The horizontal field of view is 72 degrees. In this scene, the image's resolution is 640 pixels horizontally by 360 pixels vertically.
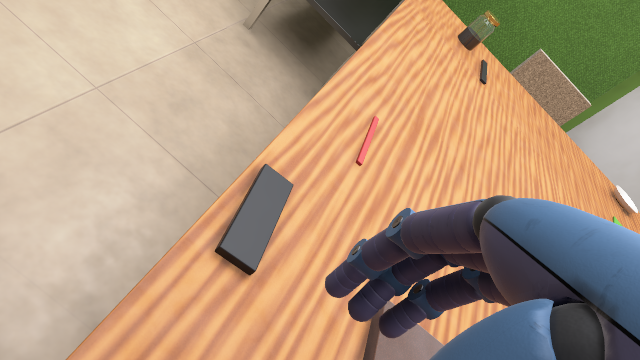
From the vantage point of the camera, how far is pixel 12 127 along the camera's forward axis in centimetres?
121.4

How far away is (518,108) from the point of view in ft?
5.914

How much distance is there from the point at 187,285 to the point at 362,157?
0.423 m

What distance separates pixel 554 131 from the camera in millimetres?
2008

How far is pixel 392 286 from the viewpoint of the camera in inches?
8.40

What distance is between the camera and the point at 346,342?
20.82 inches

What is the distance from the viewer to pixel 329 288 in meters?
0.214

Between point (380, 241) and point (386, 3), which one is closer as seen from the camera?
point (380, 241)

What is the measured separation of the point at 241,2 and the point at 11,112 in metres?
1.489

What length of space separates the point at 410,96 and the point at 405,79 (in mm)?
70

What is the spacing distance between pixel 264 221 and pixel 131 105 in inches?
47.03

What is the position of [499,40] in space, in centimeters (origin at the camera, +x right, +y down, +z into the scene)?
(123.1, -95.6, 299.8)

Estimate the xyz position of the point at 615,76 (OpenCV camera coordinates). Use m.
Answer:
(1.948, -0.682, 2.882)

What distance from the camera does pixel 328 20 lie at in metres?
2.108

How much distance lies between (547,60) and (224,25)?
1847 mm

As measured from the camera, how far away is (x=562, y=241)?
0.302 ft

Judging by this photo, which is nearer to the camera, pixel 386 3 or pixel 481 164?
pixel 481 164

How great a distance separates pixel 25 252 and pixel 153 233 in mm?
328

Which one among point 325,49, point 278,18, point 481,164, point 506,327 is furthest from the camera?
point 325,49

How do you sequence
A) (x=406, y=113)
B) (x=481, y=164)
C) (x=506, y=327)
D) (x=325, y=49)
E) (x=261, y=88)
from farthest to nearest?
(x=325, y=49) → (x=261, y=88) → (x=481, y=164) → (x=406, y=113) → (x=506, y=327)

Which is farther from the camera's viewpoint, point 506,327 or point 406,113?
point 406,113

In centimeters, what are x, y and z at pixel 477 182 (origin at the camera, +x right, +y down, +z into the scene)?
(38.7, 0.6, 107.6)

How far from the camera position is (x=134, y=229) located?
127.7 centimetres
